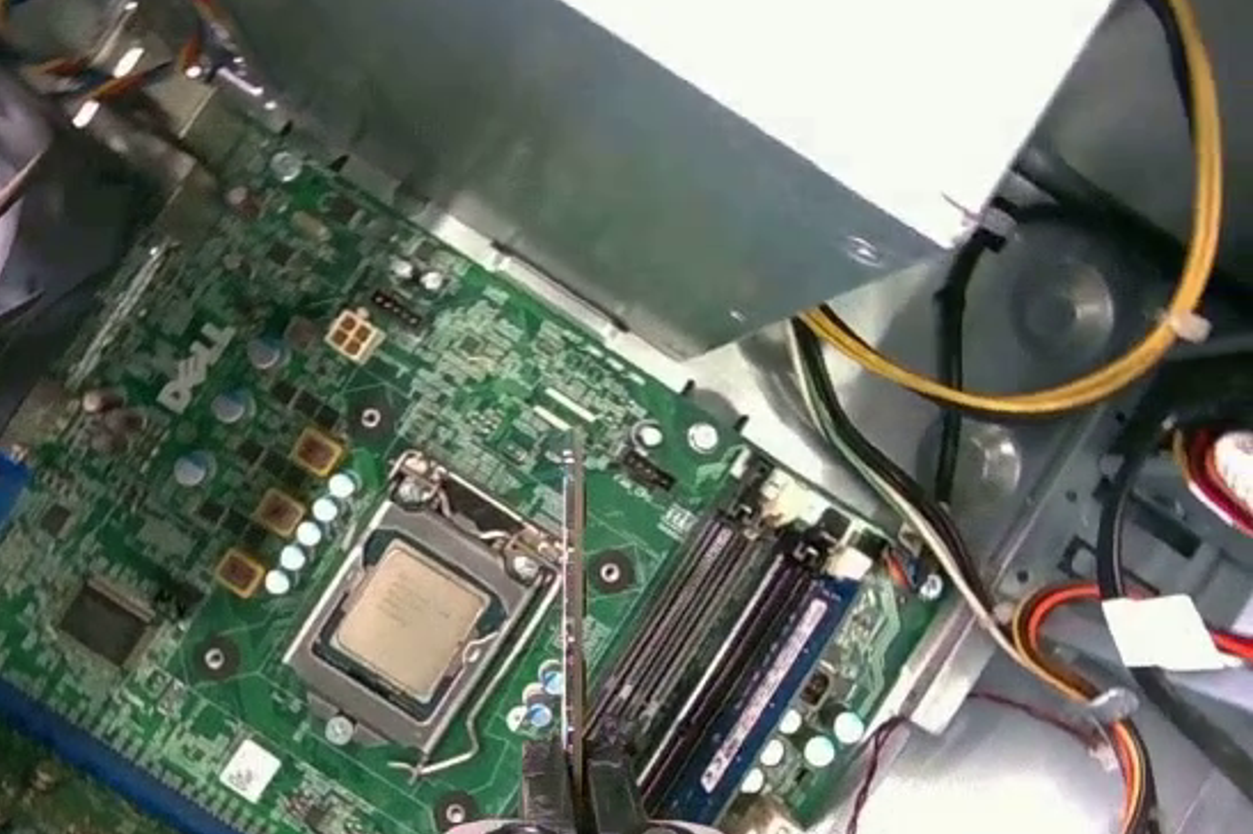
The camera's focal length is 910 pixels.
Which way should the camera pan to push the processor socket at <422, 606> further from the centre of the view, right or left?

Right

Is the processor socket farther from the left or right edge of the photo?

Right

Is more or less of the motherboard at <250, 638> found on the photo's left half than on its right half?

More

